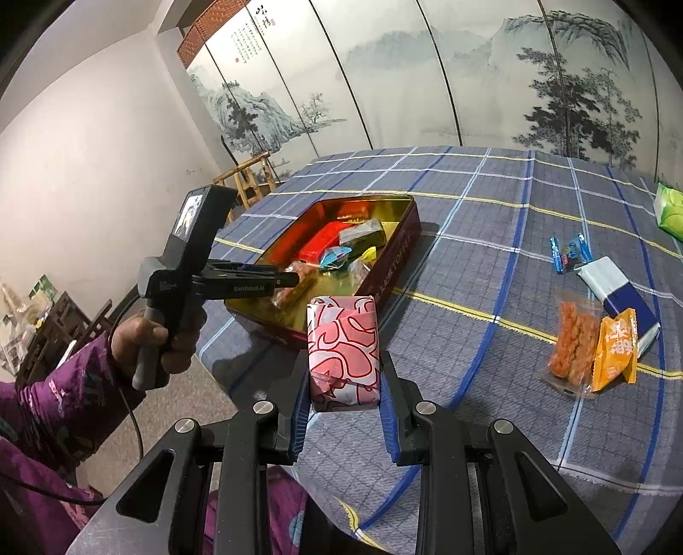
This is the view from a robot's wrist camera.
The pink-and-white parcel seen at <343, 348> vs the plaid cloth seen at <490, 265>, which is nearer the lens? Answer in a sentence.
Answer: The pink-and-white parcel is the nearer one.
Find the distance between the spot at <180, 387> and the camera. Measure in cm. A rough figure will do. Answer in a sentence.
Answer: I'd estimate 121cm.
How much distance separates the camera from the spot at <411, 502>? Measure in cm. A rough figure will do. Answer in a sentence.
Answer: The spot at <411, 502> sits about 14cm away.
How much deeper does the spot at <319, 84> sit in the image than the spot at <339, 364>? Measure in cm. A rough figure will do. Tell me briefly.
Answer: Something like 102cm.
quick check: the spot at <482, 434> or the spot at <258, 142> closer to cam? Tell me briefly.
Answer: the spot at <482, 434>
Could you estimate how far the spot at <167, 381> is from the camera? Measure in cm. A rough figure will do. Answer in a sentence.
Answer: That's 22cm.
